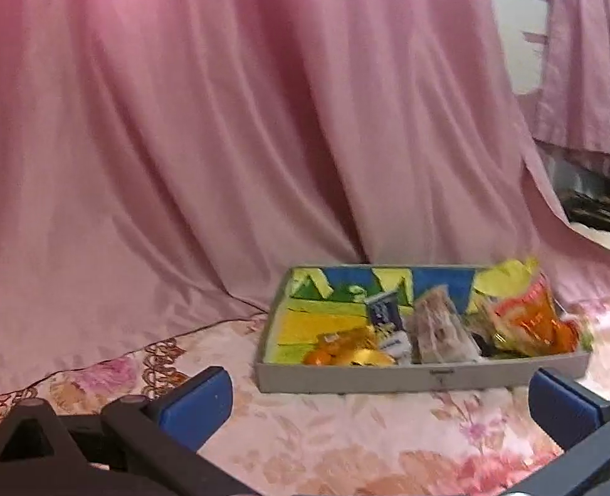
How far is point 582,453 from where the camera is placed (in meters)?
0.064

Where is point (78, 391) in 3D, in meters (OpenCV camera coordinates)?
(-0.238, 0.142, 0.420)

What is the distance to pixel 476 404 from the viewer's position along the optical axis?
41.3 cm

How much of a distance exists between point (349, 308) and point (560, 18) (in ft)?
2.476

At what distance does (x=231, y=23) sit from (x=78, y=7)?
0.212 meters

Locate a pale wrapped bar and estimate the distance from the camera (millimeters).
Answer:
[437,331], 455 millimeters

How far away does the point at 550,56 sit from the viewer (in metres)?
0.813

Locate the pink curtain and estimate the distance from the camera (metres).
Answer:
[190,105], 0.569 metres

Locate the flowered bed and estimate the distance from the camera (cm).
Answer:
[365,444], 37.9 cm

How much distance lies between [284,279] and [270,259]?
4.6 centimetres

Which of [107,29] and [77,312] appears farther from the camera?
[77,312]

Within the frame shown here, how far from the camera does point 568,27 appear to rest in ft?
2.566

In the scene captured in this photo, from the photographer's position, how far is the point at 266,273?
66.8 centimetres

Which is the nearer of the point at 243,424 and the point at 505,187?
the point at 243,424

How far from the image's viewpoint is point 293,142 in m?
0.641

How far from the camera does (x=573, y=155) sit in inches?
35.28

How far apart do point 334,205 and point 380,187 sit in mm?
74

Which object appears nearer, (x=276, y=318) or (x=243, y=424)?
(x=243, y=424)

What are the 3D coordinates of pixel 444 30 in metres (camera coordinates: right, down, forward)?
(0.198, -0.330, 0.621)

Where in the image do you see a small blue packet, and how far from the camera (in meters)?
(384,312), 0.557 meters

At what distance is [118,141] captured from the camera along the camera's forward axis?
55.6 centimetres

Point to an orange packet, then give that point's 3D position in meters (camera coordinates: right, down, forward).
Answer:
(531, 318), at (0.238, 0.075, 0.444)
